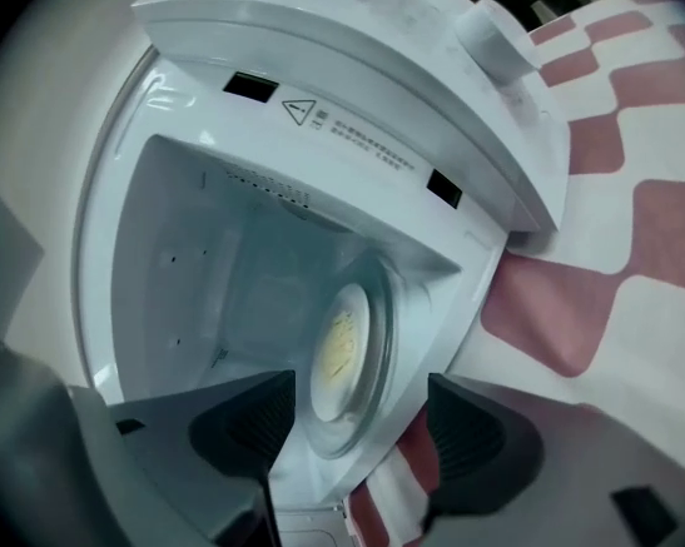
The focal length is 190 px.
[INFO] foreground pick, the spot at (426, 215) vs the spot at (423, 369): The spot at (426, 215)
[INFO] plate pixel: (343, 337)
